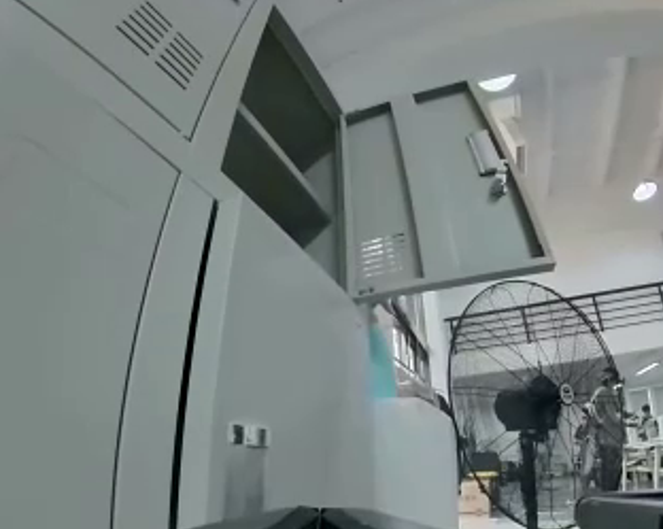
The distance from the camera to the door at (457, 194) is 44 centimetres.
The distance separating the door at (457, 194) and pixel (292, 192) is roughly 25 centimetres.
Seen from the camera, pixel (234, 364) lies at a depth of 19 centimetres.
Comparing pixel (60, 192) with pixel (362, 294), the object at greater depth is pixel (362, 294).
